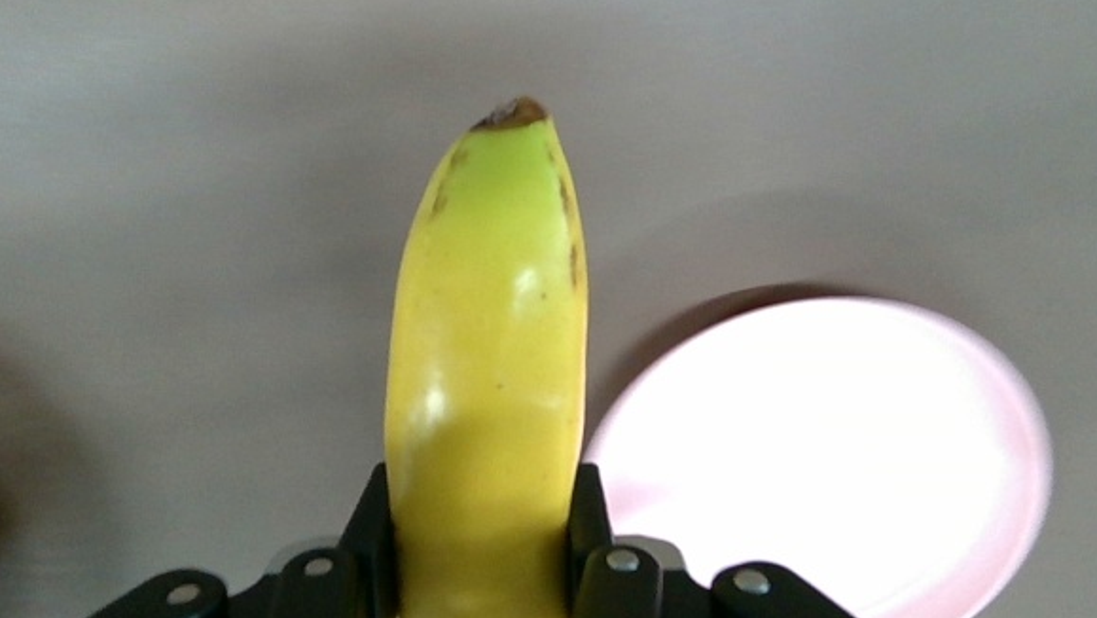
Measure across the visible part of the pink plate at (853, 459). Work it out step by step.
Actual size: about 18.7 cm
Opposite edges: (633, 382), (1041, 525)
Apparent size = sqrt((1041 - 633)^2 + (525 - 382)^2) = 432 px
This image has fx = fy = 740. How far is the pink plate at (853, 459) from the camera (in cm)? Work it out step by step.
Distance = focal length * actual size / apparent size = 740 * 18.7 / 432 = 32.0 cm
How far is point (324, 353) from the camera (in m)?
0.326
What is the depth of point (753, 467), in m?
0.326
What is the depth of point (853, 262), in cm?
30.4
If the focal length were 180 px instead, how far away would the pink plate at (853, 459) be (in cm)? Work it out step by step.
Distance = focal length * actual size / apparent size = 180 * 18.7 / 432 = 7.8 cm
